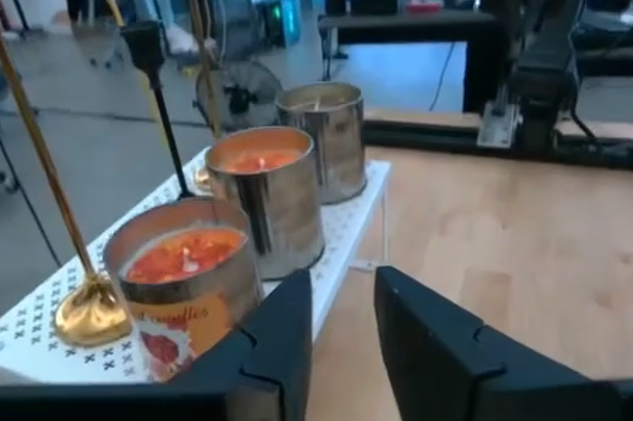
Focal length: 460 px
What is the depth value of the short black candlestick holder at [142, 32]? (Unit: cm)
Somewhere near 30.5 cm.

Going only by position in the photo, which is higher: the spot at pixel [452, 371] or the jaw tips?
In the photo, the jaw tips appear higher than the spot at pixel [452, 371].

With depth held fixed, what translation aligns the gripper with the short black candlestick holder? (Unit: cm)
Go 11.5 cm to the left and 6.0 cm up.

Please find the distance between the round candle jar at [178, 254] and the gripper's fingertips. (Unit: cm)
15.9 cm in a straight line.

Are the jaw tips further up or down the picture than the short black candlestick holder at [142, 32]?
In the picture, the jaw tips appear further down.

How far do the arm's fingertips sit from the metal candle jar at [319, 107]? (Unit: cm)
roughly 30.4 cm

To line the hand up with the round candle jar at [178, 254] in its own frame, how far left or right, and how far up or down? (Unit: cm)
To center the round candle jar at [178, 254] on the tool axis, the gripper moves 7.6 cm to the left and 5.6 cm down.

